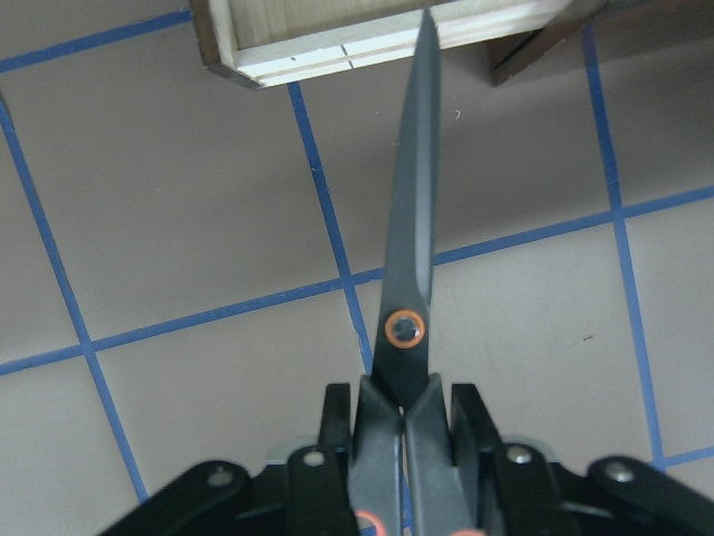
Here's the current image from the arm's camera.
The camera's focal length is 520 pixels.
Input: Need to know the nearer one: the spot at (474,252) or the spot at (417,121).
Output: the spot at (417,121)
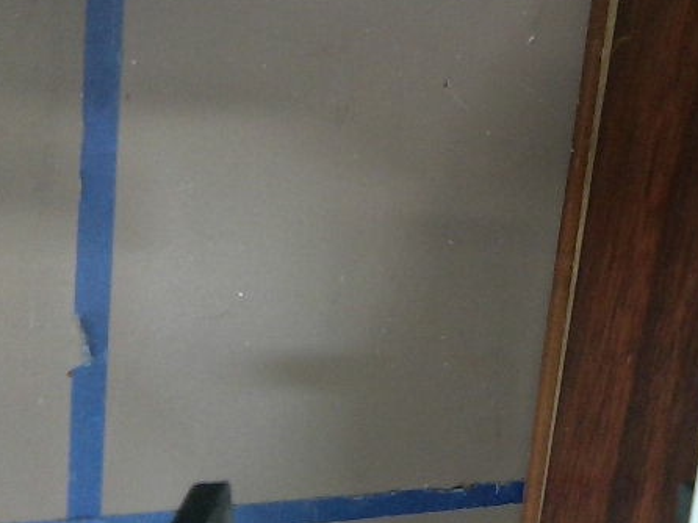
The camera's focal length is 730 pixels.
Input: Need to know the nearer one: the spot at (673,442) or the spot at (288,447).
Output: the spot at (673,442)
